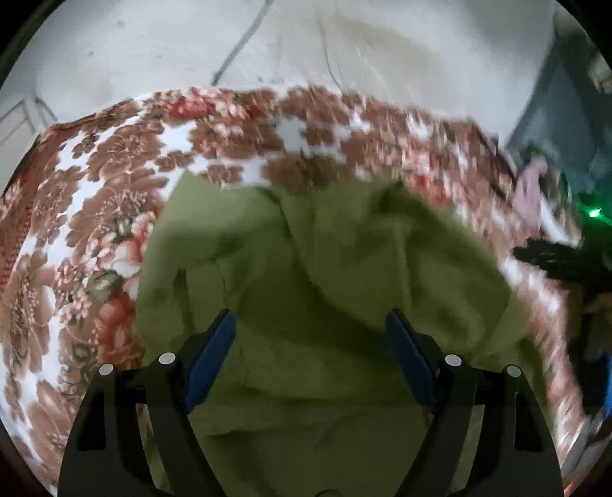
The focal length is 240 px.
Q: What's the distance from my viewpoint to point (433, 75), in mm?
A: 585 millimeters from the camera.
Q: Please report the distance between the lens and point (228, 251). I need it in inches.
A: 10.1 inches, roughly.
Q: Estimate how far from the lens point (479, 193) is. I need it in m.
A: I'd say 0.616 meters.
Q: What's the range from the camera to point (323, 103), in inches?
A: It's about 23.0 inches away.
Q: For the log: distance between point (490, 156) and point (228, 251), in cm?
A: I get 108.8 centimeters.
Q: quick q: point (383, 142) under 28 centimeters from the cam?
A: no
